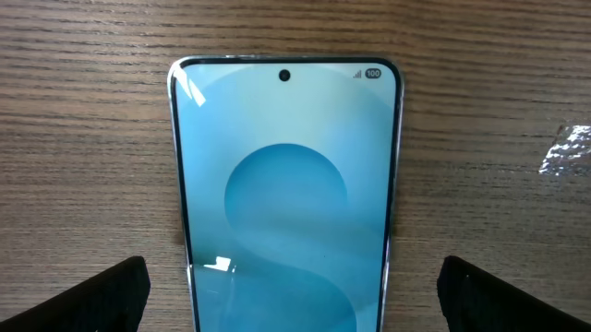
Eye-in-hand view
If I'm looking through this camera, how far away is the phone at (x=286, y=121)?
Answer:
The range from the camera to the phone is 94 mm.
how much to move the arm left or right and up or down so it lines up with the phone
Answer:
Aiming the tool tip at the phone without moving forward requires 2 mm to the left and 44 mm up.
